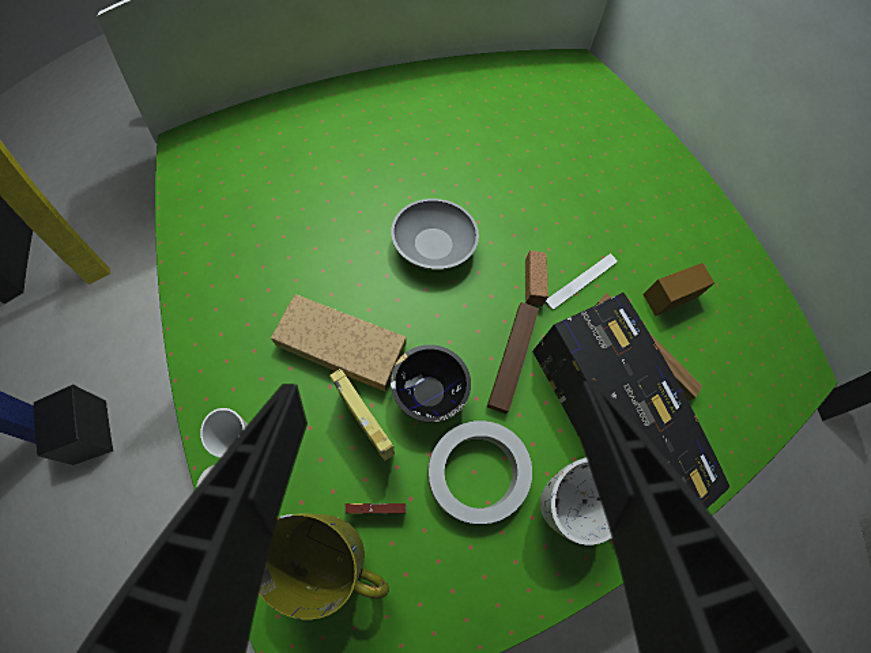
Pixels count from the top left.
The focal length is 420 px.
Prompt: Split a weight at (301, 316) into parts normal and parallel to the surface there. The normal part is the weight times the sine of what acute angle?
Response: about 90°

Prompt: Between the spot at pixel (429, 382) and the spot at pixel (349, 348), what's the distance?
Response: about 9.6 cm

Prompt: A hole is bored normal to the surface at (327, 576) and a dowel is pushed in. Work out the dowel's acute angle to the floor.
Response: about 90°

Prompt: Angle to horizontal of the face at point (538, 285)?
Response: about 2°

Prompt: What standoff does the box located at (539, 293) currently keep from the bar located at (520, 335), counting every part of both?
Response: about 0.7 cm

